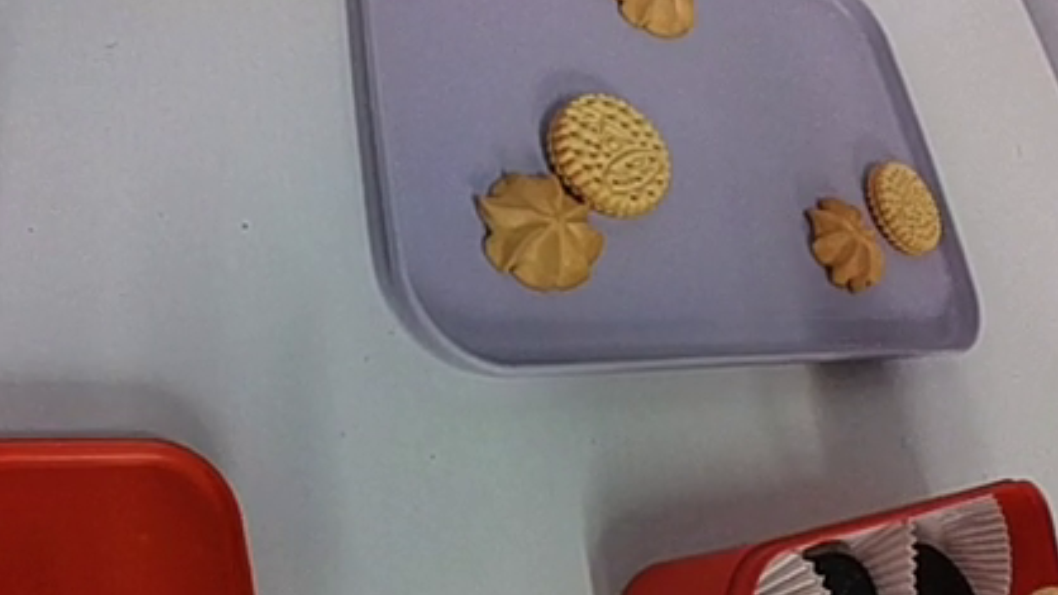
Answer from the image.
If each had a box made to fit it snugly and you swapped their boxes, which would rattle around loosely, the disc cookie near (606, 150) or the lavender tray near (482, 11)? the disc cookie
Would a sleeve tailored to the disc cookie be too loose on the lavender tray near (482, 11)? no
